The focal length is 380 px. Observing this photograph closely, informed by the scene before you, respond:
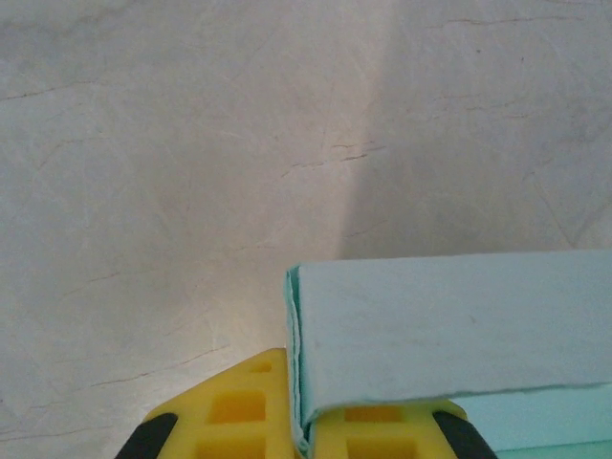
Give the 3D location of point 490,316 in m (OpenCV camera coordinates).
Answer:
(0.037, 0.017, 0.073)

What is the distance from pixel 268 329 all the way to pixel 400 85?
99 mm

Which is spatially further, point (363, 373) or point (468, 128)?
point (468, 128)

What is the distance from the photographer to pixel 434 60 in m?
0.137

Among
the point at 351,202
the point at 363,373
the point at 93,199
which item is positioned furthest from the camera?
the point at 351,202

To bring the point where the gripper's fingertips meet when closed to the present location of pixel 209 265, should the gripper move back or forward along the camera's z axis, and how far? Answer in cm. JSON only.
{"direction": "forward", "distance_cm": 3.1}

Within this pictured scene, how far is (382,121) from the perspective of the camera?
0.134m

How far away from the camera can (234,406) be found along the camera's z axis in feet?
0.234

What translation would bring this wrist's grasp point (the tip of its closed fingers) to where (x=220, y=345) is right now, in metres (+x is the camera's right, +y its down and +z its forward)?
(-0.028, 0.004, 0.035)

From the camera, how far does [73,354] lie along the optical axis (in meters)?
0.116

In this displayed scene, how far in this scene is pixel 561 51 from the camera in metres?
0.152

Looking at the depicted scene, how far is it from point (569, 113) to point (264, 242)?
14.0cm

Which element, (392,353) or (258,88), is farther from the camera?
(258,88)

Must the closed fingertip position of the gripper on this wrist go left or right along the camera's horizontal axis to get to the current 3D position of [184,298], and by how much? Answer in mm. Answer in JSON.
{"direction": "left", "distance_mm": 39}

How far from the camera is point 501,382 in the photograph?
2.47 inches

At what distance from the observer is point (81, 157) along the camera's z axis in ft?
0.360

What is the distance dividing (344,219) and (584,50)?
0.127 metres

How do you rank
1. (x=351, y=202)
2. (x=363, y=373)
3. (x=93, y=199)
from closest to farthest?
(x=363, y=373), (x=93, y=199), (x=351, y=202)

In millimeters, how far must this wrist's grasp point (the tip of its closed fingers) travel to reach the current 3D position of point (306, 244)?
50

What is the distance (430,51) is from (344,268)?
0.098 m

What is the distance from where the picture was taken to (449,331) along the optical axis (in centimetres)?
7.1

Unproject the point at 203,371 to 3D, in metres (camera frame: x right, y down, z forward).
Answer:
(-0.033, 0.048, 0.128)

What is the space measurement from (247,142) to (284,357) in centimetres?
7.0

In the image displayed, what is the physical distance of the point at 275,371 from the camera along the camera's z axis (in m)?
0.079

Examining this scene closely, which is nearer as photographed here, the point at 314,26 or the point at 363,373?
the point at 363,373

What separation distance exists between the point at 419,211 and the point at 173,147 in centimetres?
9.1

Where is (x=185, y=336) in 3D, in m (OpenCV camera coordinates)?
(-0.038, 0.035, 0.125)
